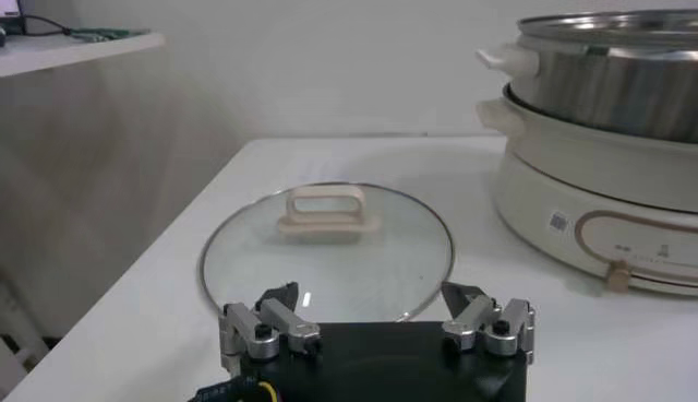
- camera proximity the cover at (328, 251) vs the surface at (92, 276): cover at (328, 251)
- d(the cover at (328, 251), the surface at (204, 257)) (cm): 14.1
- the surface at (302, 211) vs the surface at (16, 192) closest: surface at (302, 211)
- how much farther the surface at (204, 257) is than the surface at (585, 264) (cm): 6.0
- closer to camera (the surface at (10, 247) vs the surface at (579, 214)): surface at (579, 214)
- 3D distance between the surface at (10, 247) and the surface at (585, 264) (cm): 133.2
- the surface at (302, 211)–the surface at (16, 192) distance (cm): 90.9
